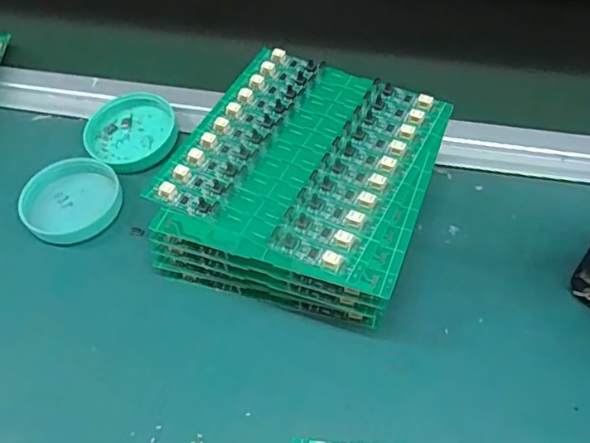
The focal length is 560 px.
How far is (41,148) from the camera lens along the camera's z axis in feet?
1.379

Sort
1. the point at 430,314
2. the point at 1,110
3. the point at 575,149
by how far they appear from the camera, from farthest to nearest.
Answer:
the point at 1,110 → the point at 575,149 → the point at 430,314

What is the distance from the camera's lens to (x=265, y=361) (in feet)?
1.030

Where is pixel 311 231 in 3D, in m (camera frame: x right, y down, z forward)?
(0.009, 0.005, 0.295)

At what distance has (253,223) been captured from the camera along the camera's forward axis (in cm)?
30.4

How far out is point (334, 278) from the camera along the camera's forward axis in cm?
28.1

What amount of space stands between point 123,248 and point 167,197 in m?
0.072

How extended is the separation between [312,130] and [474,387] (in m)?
0.173

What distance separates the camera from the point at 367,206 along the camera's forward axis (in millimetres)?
300

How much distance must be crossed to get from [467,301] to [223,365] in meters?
0.145

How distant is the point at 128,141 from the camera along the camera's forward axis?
0.419m

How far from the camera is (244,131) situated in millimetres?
341

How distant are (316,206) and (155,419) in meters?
0.141

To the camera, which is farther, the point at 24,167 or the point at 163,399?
the point at 24,167

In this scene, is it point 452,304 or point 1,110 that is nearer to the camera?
point 452,304

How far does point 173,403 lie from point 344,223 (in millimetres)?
132

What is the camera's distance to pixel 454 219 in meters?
0.361

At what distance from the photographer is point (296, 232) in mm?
294

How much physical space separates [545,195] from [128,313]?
276 mm

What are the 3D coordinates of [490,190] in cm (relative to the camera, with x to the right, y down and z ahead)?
(13.2, -2.1, 37.6)

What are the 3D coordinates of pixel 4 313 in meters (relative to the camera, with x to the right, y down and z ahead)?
(-0.175, 0.056, 0.341)

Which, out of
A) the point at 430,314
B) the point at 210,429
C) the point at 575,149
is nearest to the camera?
the point at 210,429
